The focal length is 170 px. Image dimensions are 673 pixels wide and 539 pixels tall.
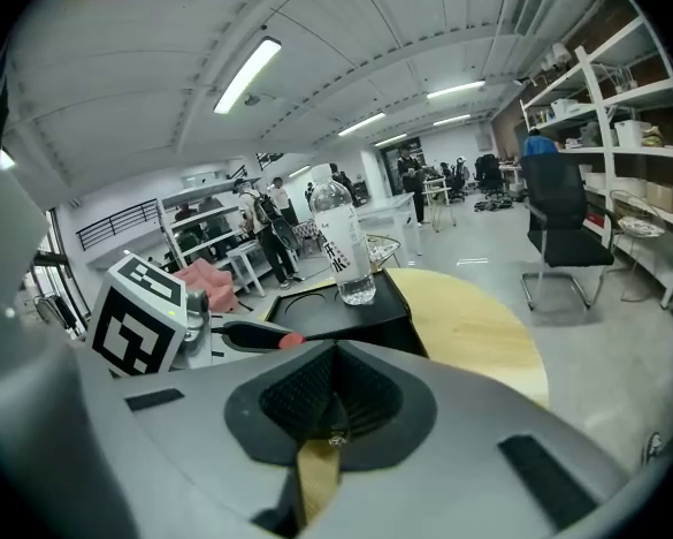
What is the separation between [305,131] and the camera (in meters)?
3.708

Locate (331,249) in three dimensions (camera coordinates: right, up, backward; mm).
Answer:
(-7, 30, -253)

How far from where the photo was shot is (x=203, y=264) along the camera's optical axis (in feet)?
6.805

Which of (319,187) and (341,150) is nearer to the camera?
(319,187)

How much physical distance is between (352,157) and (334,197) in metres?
5.462

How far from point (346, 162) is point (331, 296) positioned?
18.022 feet

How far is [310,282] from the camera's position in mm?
2553

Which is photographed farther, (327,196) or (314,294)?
(314,294)

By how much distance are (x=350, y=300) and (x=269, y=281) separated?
298.9 cm

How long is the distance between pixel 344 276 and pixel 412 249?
243.4 cm

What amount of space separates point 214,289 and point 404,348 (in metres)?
2.415

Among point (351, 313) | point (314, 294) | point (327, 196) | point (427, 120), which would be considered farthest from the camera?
point (427, 120)

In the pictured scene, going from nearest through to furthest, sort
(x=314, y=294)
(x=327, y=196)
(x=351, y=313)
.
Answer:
(x=327, y=196) → (x=351, y=313) → (x=314, y=294)

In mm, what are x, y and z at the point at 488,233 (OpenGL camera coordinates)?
(2268, 502, -2079)

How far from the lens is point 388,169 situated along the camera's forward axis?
4.966 meters

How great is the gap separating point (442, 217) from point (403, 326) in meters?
4.002

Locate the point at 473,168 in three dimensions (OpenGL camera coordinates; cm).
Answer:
(437.8, 311.0, -415.1)

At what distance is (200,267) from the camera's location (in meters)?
2.054

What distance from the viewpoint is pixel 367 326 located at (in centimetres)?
24.1

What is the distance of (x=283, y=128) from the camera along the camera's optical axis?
293.3 cm

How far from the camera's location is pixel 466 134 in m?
3.785

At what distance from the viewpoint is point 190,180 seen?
20.700 feet

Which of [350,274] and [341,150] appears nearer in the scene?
[350,274]
